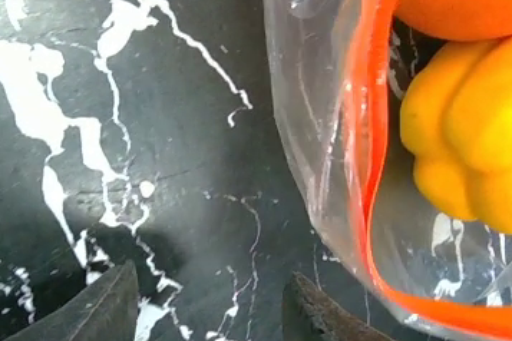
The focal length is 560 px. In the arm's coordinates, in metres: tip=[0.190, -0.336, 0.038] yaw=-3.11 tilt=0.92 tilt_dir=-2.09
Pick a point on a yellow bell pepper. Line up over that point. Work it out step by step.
Yellow bell pepper: pixel (499, 118)
Spot straight below the gripper: (165, 270)
Offset right in the picture ~ 0.086 m
Offset up in the picture ~ 0.045 m
Picture right, in the arm's axes = (cos(yaw), sin(yaw)) = (cos(-3.11), sin(-3.11)) = (-1.000, -0.032)
Picture up, in the arm's axes = (-sin(yaw), cos(yaw)) = (0.032, -1.000)
Move = offset right * picture right + offset up * picture up = 0.086 * (-1.000, -0.032) + 0.045 * (0.032, -1.000) = (-0.085, -0.048) m
Target = tip + move = (0.190, -0.336) + (-0.085, -0.048) = (0.105, -0.384) m
Distance to move = sqrt((-0.085)**2 + (-0.048)**2) = 0.098 m
Lined up before the move (within 0.02 m)? 0.098 >= 0.02, so no
